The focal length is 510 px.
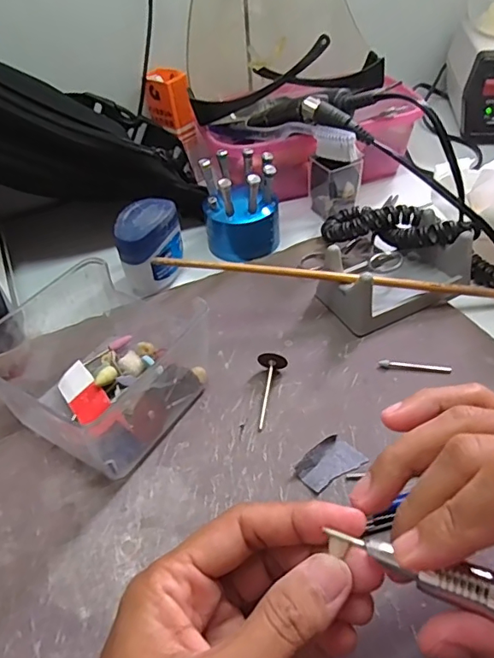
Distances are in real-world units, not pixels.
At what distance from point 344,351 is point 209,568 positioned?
0.176 meters

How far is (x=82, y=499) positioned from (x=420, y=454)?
0.175 m

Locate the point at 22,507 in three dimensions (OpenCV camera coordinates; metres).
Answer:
(-0.116, 0.092, 0.264)

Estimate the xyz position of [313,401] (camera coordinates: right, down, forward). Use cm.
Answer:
(3.9, 4.2, 30.0)

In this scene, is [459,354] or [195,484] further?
[459,354]

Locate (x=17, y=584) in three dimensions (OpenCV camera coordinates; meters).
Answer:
(-0.106, 0.118, 0.236)

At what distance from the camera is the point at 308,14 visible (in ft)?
1.451

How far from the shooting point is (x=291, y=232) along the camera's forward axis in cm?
42.6

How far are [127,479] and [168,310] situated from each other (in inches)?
5.07

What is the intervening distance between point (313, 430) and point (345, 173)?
0.773ft

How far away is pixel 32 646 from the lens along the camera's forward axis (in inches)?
8.55

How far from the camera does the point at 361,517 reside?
7.07 inches

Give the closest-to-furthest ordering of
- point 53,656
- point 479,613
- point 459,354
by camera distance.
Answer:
1. point 479,613
2. point 53,656
3. point 459,354

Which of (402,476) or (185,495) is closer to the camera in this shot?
(402,476)

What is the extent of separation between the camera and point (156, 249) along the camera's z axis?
35.9cm

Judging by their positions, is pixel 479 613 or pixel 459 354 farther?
pixel 459 354

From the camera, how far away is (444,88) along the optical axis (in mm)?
587

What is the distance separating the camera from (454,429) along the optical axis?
0.587 feet

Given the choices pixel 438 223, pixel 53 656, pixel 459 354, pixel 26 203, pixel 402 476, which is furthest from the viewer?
pixel 26 203

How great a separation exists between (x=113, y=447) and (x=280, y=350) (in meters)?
0.124

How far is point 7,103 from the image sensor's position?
32.0cm

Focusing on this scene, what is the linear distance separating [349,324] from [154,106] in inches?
10.78

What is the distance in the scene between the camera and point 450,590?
156 mm
